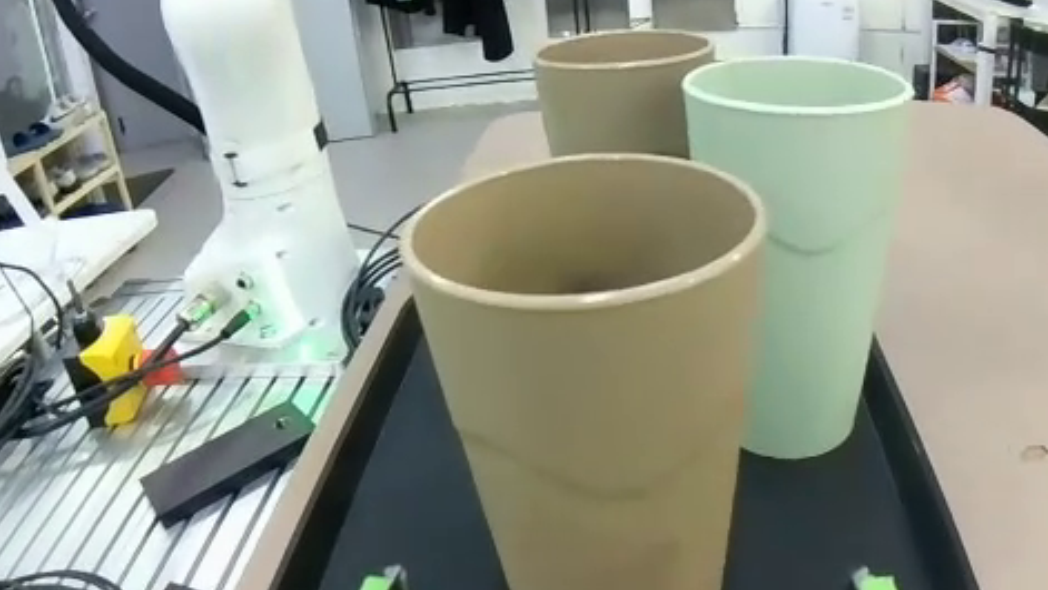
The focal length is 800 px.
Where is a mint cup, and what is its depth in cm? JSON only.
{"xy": [808, 128], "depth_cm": 24.8}
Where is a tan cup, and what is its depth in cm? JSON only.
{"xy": [610, 83], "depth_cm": 32.6}
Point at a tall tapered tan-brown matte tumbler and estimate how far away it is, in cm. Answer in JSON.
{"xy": [615, 461], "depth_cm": 17.7}
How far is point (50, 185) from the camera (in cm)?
256.0
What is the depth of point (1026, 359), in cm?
39.4
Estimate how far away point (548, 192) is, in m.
0.223
